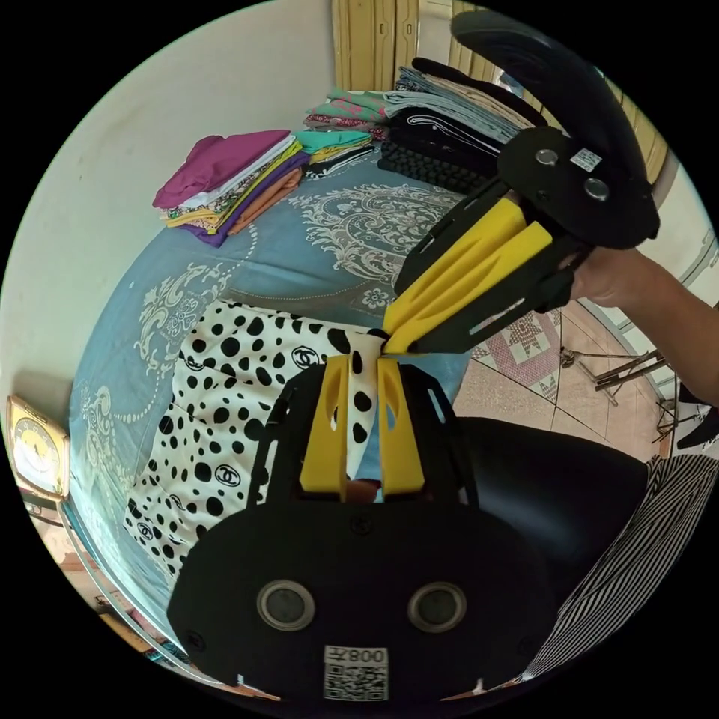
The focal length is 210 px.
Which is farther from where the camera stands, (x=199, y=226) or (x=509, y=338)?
(x=509, y=338)

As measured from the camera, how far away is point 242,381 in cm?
28.0

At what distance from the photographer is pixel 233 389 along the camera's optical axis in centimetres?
26.7

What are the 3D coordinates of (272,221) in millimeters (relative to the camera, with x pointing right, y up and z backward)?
(-223, 354, -417)

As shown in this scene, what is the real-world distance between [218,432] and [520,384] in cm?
119.9

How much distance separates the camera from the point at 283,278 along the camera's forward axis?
354 millimetres

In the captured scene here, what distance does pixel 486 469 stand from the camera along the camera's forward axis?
21.5 centimetres

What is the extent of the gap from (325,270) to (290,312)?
0.336 feet

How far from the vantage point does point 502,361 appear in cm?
92.0

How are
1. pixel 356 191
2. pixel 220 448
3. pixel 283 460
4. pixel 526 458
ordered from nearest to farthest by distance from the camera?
1. pixel 283 460
2. pixel 526 458
3. pixel 220 448
4. pixel 356 191

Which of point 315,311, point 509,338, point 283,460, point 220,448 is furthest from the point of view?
point 509,338

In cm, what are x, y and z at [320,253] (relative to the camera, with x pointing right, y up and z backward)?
(-8.2, 21.7, -37.0)

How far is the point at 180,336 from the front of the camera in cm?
32.4

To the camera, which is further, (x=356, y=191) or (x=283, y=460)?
(x=356, y=191)

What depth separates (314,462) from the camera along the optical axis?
2.67 inches

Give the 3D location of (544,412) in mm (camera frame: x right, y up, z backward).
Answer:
(961, -249, -848)

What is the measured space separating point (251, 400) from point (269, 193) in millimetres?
513

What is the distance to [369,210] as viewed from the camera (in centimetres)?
41.5

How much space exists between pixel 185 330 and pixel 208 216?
0.894ft

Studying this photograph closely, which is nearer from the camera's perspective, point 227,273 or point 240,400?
point 240,400

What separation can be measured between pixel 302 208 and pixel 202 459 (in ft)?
1.866

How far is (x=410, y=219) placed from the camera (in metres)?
0.402

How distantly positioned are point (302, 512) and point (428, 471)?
0.141ft
